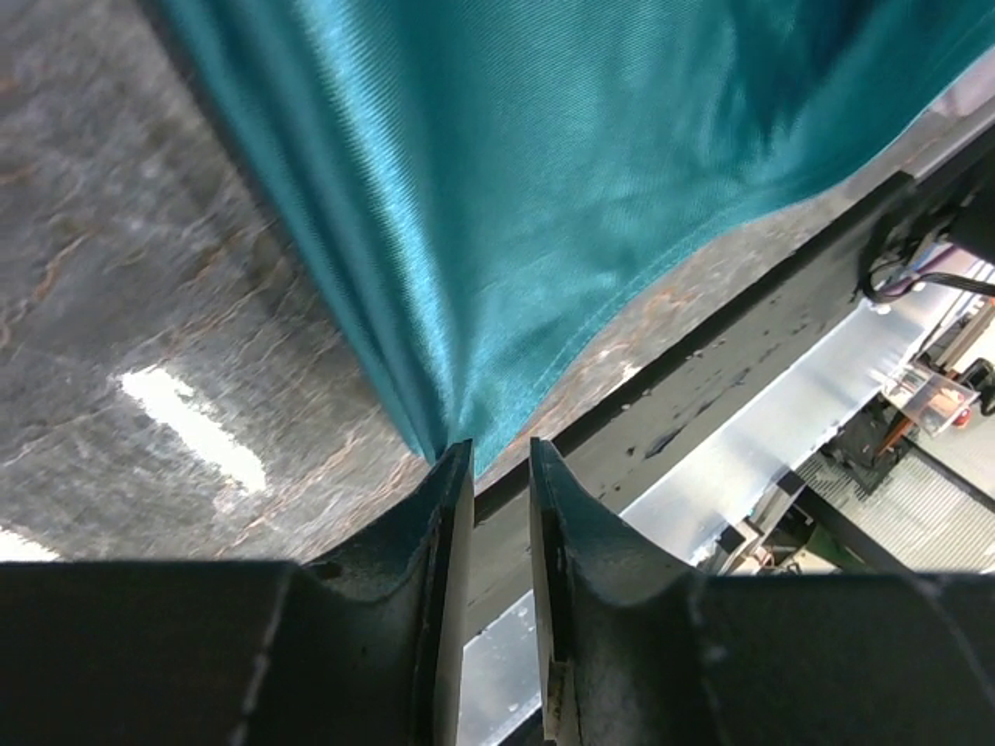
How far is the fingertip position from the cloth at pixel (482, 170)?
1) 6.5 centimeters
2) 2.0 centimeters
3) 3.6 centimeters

1)

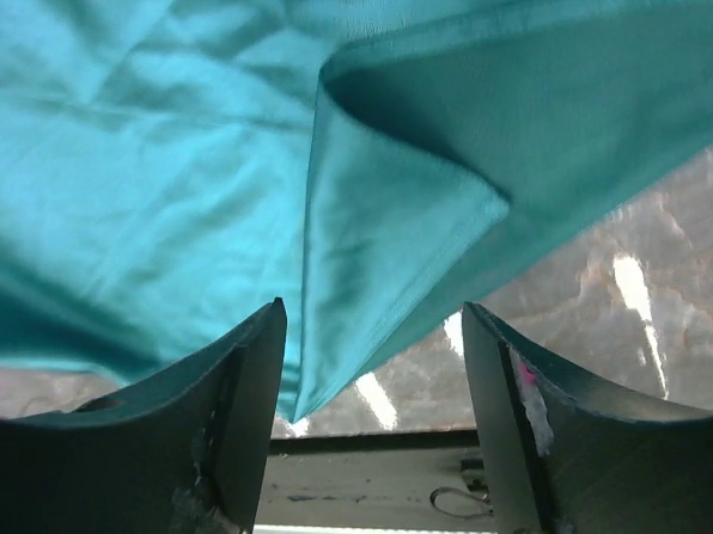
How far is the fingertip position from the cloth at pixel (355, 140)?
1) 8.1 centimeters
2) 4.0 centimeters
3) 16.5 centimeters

1)

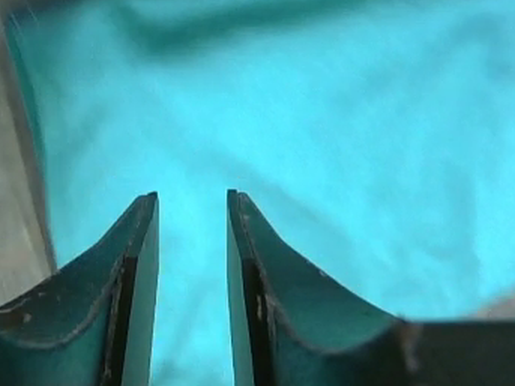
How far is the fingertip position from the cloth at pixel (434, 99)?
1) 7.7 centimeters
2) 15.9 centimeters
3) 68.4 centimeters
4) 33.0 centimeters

2)

